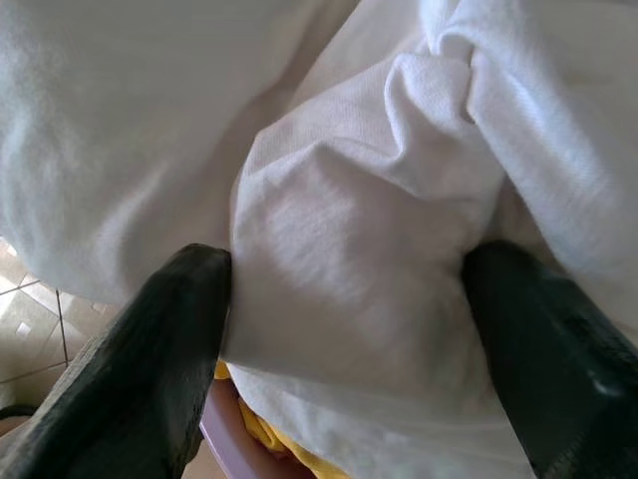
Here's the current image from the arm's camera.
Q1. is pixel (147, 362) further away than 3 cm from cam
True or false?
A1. true

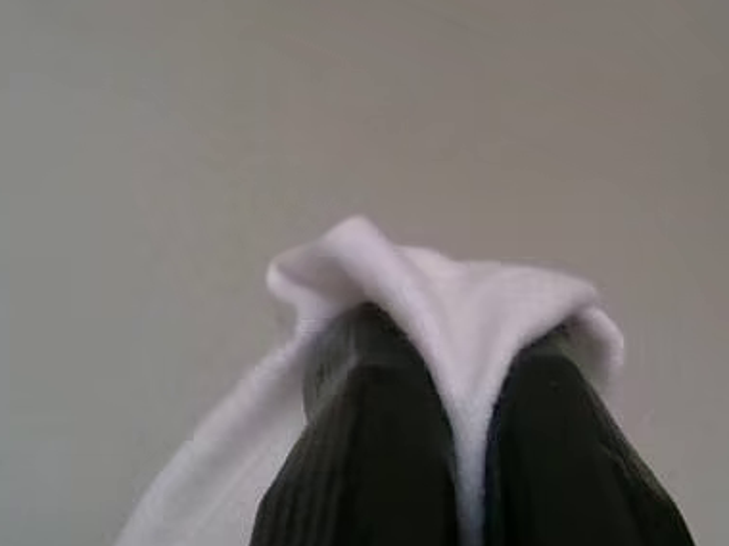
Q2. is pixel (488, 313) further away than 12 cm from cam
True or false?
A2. false

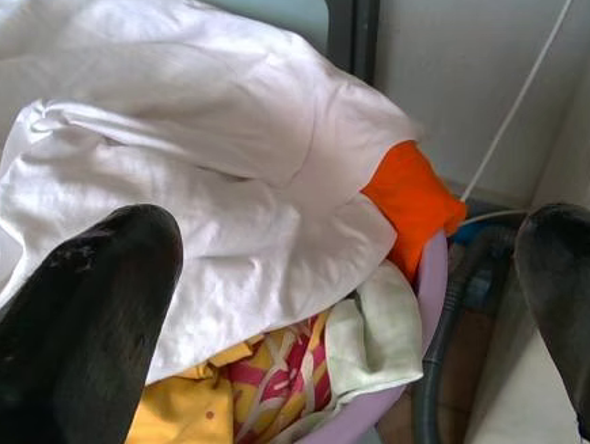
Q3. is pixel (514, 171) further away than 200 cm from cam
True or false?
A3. false

